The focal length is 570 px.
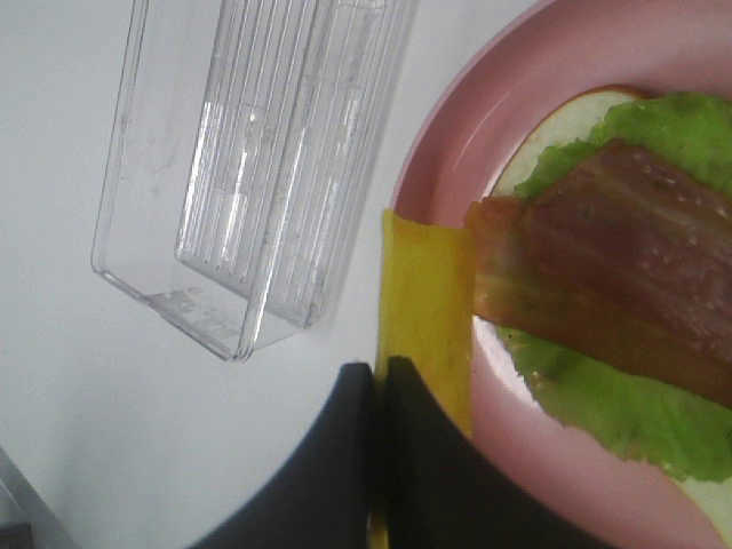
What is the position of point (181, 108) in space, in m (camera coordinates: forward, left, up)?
(0.357, 0.114, 0.090)

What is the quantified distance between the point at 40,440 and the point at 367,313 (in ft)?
1.15

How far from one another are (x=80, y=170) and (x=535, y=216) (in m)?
0.36

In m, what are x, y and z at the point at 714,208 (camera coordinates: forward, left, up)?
(0.168, -0.101, 0.013)

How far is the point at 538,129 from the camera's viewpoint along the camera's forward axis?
0.21 metres

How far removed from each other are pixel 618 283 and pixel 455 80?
94 mm

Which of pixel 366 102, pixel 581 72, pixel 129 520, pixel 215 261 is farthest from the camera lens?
pixel 129 520

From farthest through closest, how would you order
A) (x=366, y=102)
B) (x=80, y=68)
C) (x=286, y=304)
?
(x=80, y=68) → (x=286, y=304) → (x=366, y=102)

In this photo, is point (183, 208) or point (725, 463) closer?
point (725, 463)

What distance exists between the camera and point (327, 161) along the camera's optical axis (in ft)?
0.95

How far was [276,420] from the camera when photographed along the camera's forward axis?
31.7 centimetres

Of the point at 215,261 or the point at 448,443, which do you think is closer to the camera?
the point at 448,443

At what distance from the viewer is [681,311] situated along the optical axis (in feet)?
0.56

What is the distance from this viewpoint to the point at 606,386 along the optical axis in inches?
7.45

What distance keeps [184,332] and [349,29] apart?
168mm

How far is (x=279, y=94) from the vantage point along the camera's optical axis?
0.31 m

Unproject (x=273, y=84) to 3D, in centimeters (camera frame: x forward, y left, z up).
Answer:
(31.3, 5.0, 9.2)

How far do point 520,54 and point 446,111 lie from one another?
33 millimetres

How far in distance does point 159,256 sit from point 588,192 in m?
0.27

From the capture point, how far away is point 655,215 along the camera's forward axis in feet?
0.58

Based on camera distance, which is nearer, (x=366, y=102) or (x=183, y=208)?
(x=366, y=102)

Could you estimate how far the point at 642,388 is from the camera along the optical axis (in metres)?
0.18

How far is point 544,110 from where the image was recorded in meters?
0.22
